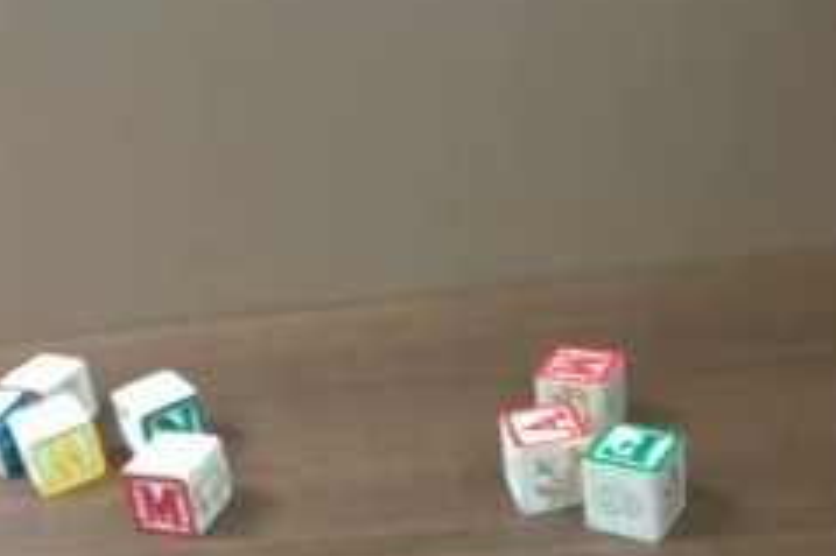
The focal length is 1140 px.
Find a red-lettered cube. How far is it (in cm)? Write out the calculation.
Position in the image: (582, 375)
Endpoints: (536, 389), (624, 389)
Size in the image = 624 - 536 = 88 px
True size: about 3.6 cm
Distance from the camera = focal length * true size / size in the image = 1140 * 3.6 / 88 = 46.6 cm
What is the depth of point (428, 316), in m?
0.617
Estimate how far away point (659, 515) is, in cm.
41.2
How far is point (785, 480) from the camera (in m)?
0.440
